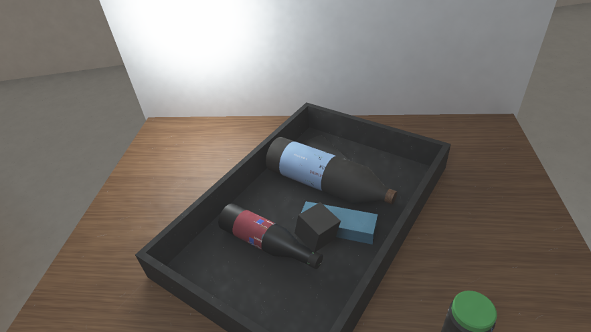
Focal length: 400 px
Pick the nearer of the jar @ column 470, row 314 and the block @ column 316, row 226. That would be the jar.
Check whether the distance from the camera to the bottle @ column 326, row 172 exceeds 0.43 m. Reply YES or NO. YES
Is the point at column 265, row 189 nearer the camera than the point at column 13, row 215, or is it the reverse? The point at column 265, row 189 is nearer the lens.
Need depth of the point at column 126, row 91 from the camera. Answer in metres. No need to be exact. About 2.66 m.
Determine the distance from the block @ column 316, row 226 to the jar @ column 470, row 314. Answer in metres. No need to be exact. ~0.29 m
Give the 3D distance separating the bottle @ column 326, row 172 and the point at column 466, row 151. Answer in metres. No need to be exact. Somewhere around 0.40 m.
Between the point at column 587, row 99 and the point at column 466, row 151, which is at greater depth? Looks like the point at column 587, row 99.
